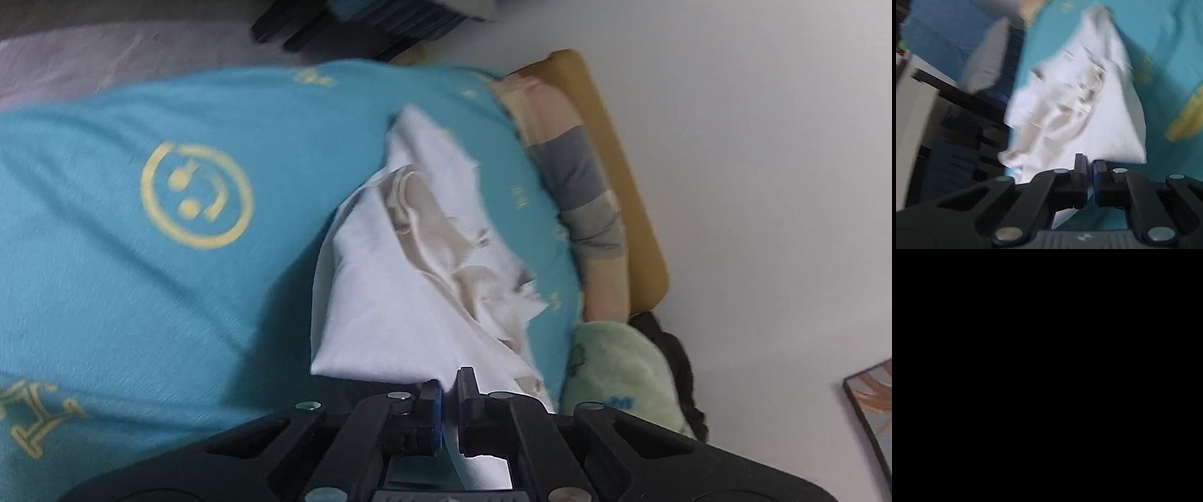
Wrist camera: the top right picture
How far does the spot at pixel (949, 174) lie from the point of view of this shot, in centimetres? Around 121.4 centimetres.
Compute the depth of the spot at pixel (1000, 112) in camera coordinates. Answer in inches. Around 43.1 inches.
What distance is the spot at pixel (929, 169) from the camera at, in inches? Around 45.6 inches.
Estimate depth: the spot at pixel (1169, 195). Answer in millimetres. Around 79 millimetres.
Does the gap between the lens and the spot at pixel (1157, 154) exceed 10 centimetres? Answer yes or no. Yes.
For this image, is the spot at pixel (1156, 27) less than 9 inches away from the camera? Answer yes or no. No.
